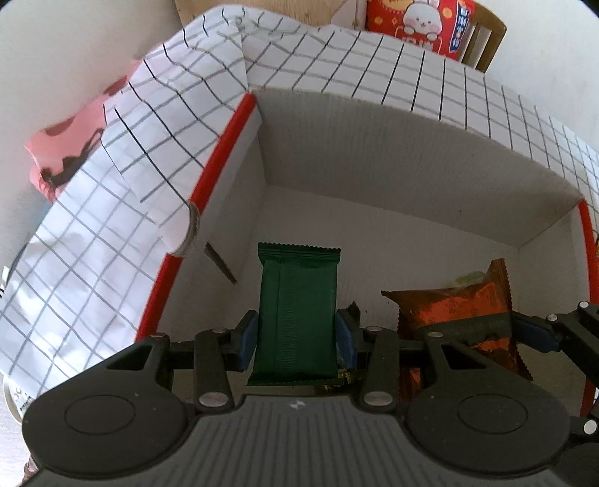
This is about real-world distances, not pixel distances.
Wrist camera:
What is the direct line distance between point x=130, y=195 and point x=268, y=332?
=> ~8.9 inches
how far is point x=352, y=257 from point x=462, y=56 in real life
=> ~38.7 inches
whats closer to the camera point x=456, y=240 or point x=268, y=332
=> point x=268, y=332
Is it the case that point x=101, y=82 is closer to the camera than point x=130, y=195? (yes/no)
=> no
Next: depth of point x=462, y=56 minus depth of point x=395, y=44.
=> ~12.6 inches
